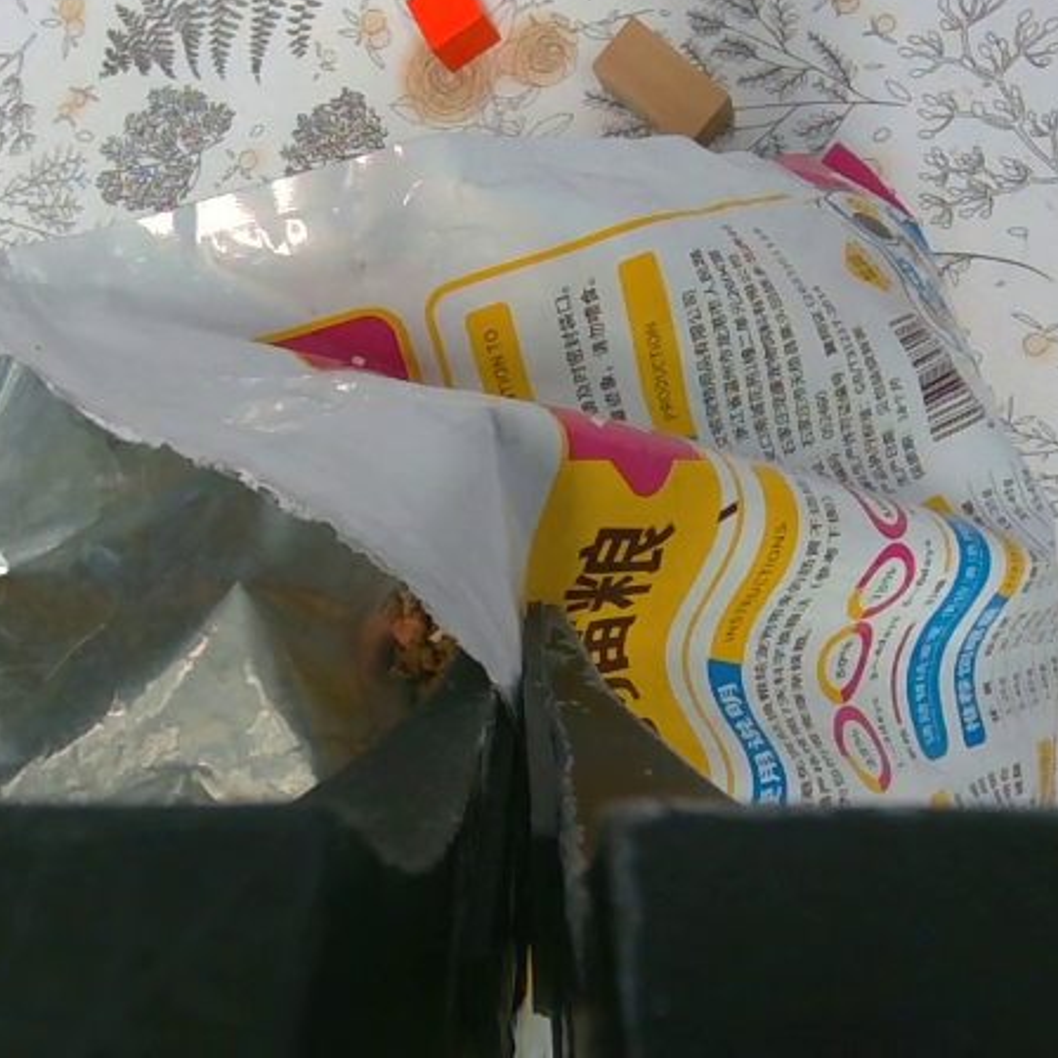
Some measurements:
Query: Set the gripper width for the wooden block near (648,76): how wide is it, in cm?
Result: 2.7 centimetres
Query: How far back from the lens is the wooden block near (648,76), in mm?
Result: 382 millimetres
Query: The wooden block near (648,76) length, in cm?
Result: 5.5 centimetres
